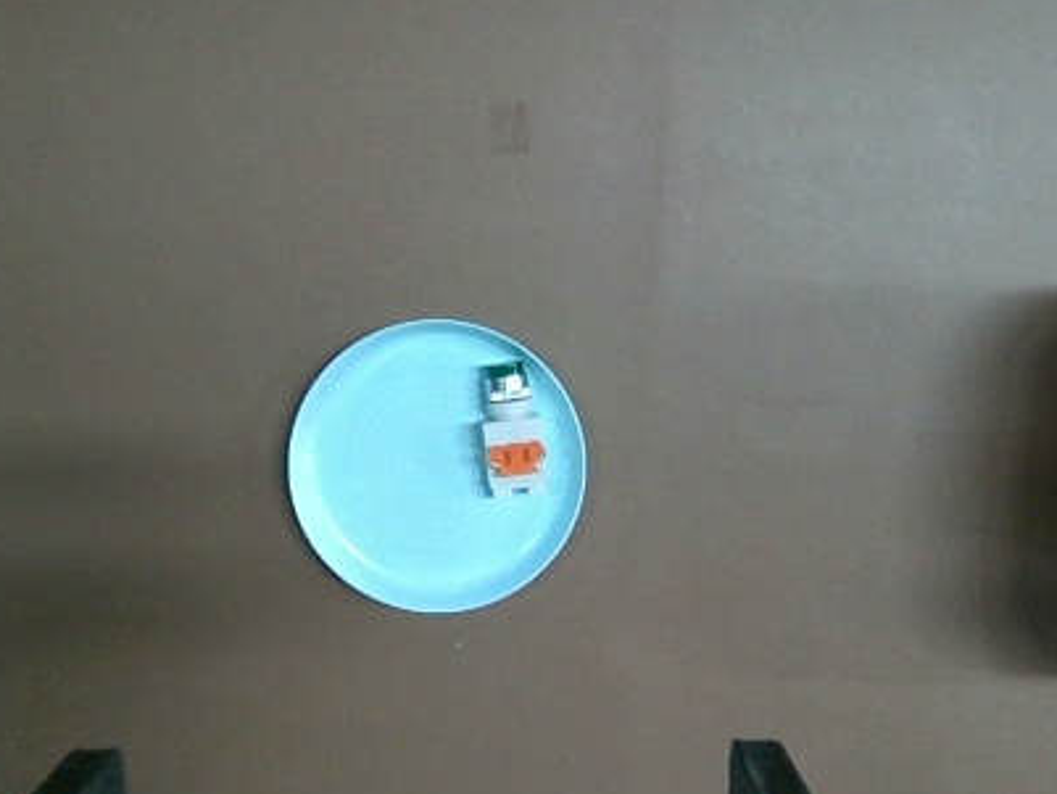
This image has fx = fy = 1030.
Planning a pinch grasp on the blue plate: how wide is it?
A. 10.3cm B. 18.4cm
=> B.
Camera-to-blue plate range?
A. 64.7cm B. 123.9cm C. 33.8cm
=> A.
